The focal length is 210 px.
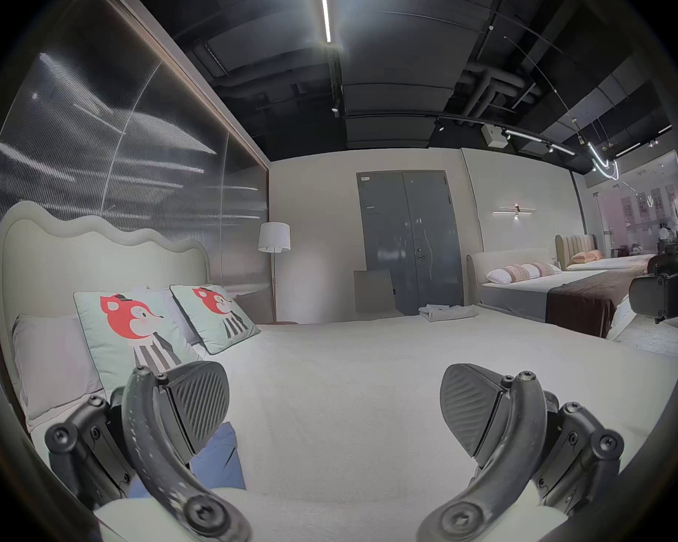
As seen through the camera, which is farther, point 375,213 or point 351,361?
point 375,213

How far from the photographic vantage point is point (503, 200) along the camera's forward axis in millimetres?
2752

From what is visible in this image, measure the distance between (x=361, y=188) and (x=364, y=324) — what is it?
2.32 metres

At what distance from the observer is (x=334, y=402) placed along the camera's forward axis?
43.7 centimetres

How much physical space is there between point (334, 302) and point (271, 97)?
3430mm

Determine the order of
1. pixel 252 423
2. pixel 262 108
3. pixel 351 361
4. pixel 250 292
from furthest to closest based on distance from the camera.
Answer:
pixel 262 108
pixel 250 292
pixel 351 361
pixel 252 423

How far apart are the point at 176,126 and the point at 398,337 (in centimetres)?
210.3

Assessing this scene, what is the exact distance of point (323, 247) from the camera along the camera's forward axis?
9.583 ft

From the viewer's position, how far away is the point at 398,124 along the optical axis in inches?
93.44

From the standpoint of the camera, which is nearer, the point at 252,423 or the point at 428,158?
the point at 252,423

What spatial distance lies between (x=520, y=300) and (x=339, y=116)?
3039mm

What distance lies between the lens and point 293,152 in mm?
3027

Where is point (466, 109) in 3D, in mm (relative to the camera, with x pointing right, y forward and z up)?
(2200, 2448, 2762)

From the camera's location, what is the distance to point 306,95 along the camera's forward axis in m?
2.59

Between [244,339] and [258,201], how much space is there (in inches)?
89.00

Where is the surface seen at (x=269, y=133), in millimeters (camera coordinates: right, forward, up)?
(-1236, 3072, 2434)

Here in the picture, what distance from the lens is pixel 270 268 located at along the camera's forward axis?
289.0 centimetres

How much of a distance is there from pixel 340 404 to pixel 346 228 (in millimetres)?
2666

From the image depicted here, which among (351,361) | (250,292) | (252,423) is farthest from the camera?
(250,292)

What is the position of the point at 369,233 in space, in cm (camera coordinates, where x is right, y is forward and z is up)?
(43.9, 291.6, 52.9)

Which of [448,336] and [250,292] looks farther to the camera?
[250,292]

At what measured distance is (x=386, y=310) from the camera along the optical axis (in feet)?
6.39

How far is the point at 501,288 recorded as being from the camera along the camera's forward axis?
6.655 ft
